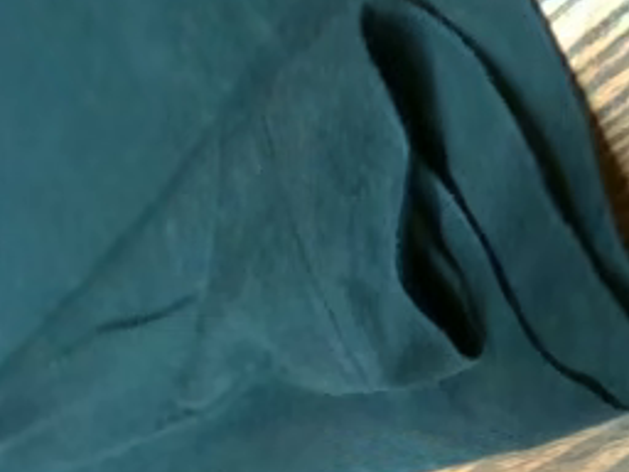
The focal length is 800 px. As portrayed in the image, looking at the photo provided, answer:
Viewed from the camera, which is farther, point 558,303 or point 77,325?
point 77,325

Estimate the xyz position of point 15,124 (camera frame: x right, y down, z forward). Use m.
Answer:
(-0.062, -0.024, 0.186)

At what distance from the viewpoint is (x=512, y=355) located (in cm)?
12.7

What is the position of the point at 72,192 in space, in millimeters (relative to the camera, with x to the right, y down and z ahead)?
(-51, -9, 187)

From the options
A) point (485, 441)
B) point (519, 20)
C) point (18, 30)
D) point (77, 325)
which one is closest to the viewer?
point (519, 20)

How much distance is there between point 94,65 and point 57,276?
0.201 ft

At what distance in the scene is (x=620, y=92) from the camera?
10.6 cm

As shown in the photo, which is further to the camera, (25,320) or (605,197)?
(25,320)

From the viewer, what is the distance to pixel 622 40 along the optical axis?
0.103 meters

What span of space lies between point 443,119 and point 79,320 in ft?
0.385

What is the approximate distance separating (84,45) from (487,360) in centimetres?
9.7

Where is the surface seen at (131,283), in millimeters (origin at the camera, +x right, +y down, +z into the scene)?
(-39, 11, 186)

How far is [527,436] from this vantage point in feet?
0.434

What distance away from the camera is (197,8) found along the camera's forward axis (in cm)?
14.3

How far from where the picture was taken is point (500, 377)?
0.130 m

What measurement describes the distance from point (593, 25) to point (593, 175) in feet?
0.069

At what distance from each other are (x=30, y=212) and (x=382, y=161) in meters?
0.103

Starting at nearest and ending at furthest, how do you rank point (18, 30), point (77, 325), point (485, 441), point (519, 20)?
point (519, 20), point (485, 441), point (18, 30), point (77, 325)

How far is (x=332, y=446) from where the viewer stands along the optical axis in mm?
165

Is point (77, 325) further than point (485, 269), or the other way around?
point (77, 325)

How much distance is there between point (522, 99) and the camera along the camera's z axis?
0.114 m

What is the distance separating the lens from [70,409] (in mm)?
216

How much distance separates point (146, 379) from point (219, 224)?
53 millimetres
